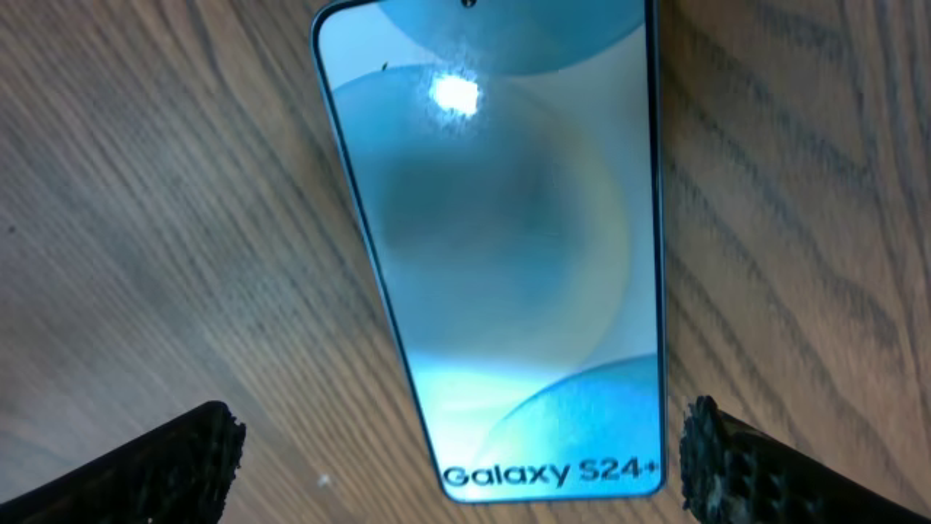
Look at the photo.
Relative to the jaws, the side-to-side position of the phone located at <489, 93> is 0.6 cm to the right.
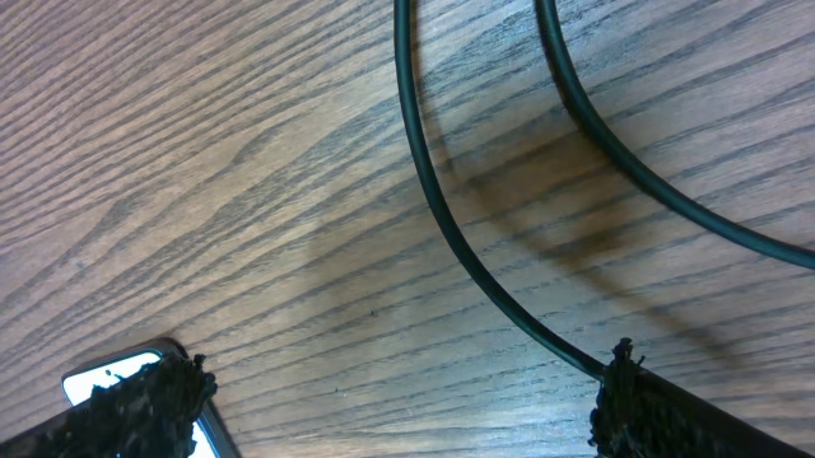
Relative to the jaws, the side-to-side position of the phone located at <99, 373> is 14.0 cm to the left.
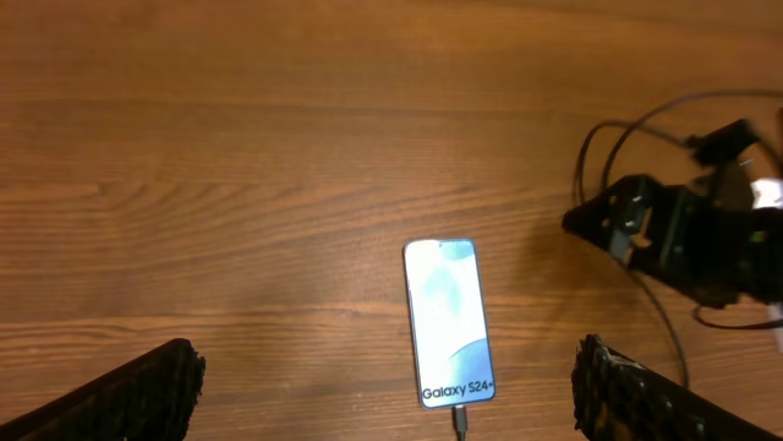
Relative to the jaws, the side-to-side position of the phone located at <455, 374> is 6.0 cm to the right.
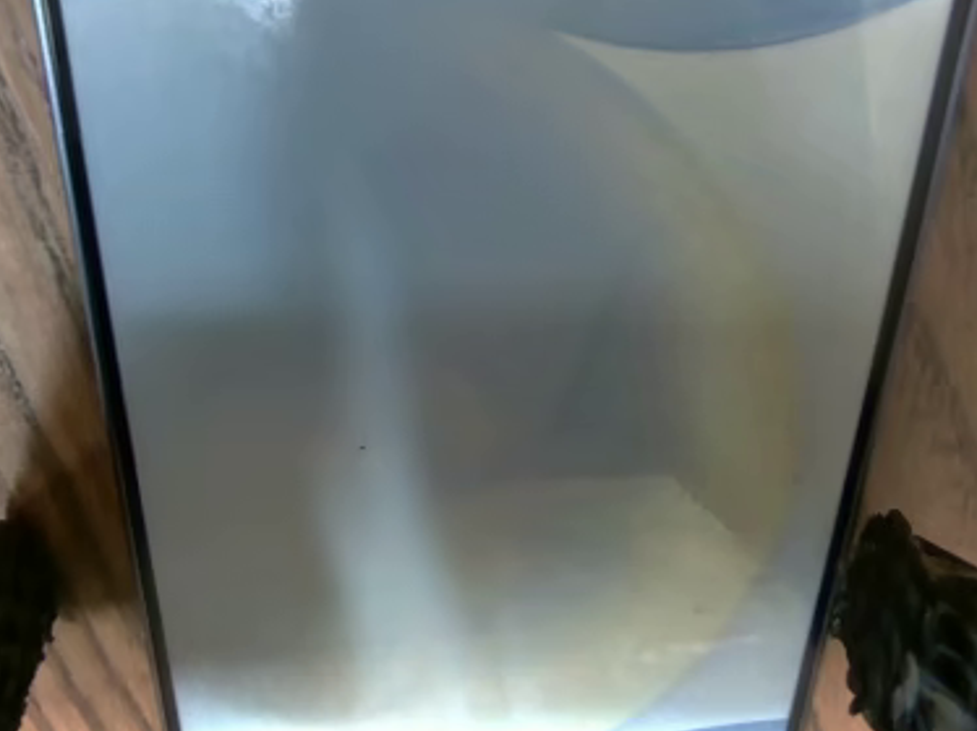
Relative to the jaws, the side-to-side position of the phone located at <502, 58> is 0.4 cm to the right.
